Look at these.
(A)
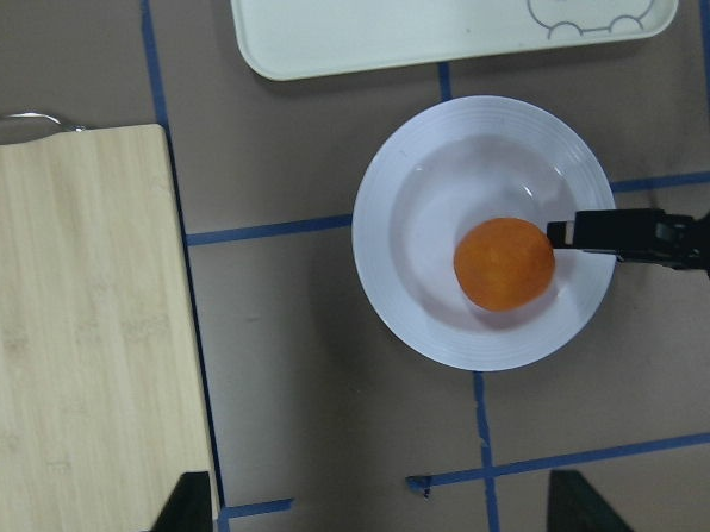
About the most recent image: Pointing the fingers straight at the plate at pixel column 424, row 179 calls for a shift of 6.3 cm to the right and 11.4 cm up.
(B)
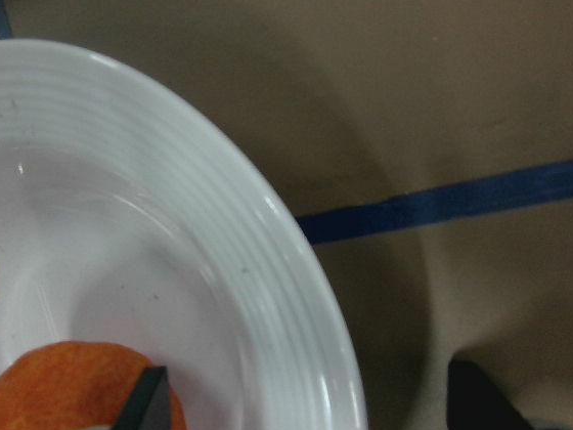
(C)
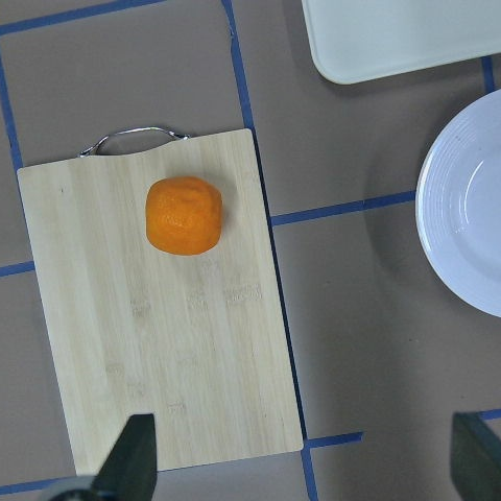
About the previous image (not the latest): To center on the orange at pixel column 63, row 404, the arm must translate left.
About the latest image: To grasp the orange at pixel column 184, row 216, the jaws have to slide left.
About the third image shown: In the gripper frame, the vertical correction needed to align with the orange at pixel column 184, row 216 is 5.9 cm up.
